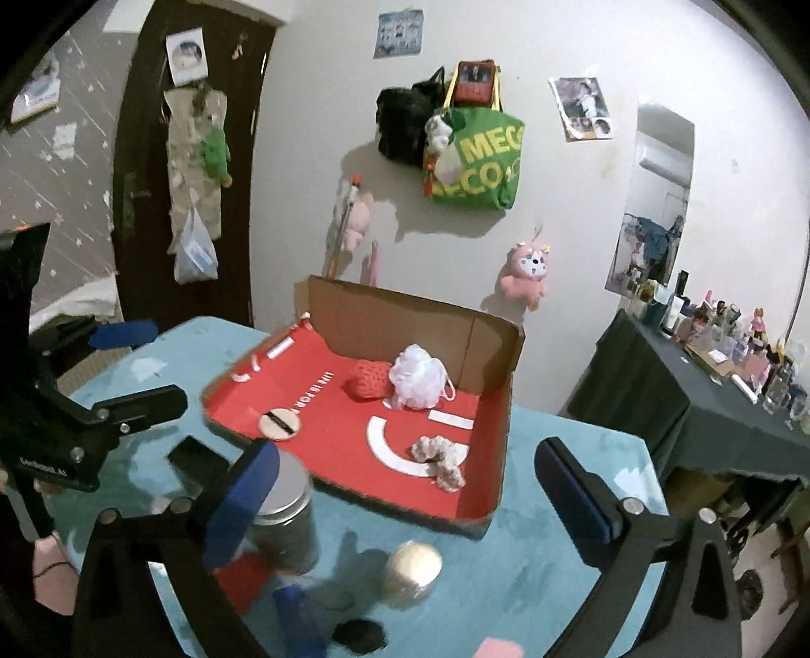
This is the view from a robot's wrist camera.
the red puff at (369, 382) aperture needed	56 millimetres.
